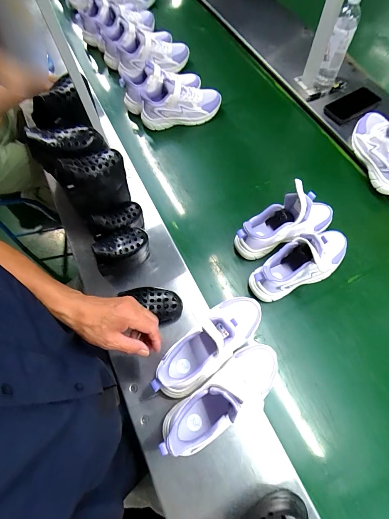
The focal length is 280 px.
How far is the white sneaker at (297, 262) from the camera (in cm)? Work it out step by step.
Edge pixels: (249, 288), (346, 239)
Physical size parallel to the image plane ≈ 24.2 cm
Size in pixels = sqrt((346 - 249)^2 + (288 - 239)^2) = 109 px
Depth = focal length * physical size / size in pixels = 280 * 24.2 / 109 = 62.2 cm
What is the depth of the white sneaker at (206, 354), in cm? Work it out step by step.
Edge pixels: (155, 392), (255, 300)
Physical size parallel to the image plane ≈ 25.8 cm
Size in pixels = sqrt((255 - 155)^2 + (392 - 300)^2) = 136 px
Depth = focal length * physical size / size in pixels = 280 * 25.8 / 136 = 53.1 cm
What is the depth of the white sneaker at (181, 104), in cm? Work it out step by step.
Edge pixels: (142, 104), (221, 104)
Physical size parallel to the image plane ≈ 24.4 cm
Size in pixels = 221 - 142 = 79 px
Depth = focal length * physical size / size in pixels = 280 * 24.4 / 79 = 86.5 cm
